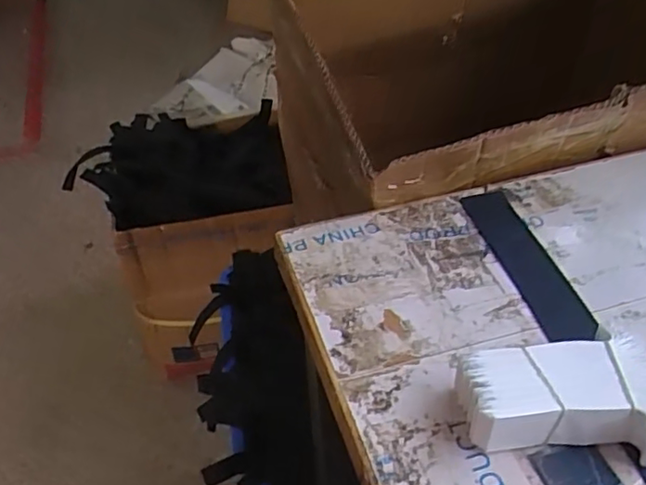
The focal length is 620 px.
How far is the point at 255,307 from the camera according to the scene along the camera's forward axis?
3.353 feet

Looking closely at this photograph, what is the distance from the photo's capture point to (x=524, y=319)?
432mm

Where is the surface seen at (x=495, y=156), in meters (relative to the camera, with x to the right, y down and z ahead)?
(0.145, -0.072, 0.523)

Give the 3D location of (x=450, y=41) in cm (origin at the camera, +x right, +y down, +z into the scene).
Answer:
(18.1, -28.6, 88.5)

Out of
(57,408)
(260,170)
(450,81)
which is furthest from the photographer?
(57,408)

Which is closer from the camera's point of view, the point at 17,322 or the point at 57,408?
the point at 57,408

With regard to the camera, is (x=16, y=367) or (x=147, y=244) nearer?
(x=147, y=244)

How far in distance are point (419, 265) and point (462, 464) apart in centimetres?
16.4

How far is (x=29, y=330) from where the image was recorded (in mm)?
1491

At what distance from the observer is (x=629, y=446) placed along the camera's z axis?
353 millimetres

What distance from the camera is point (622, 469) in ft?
1.140

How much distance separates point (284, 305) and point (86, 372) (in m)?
0.608

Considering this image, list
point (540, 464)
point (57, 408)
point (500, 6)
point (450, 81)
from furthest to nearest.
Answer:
point (57, 408) > point (450, 81) > point (500, 6) > point (540, 464)

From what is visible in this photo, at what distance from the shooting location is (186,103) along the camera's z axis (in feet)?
6.983

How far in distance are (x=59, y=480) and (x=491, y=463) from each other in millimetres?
1015

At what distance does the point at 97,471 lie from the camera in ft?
3.754

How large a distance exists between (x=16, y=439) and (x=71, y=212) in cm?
72.2

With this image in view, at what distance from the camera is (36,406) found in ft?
4.143

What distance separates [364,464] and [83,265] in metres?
1.416

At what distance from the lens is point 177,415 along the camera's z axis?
3.980 feet

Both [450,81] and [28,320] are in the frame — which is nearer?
[450,81]

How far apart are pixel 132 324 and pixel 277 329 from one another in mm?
577

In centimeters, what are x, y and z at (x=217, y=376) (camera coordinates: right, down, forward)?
(-15.9, 20.3, 94.2)
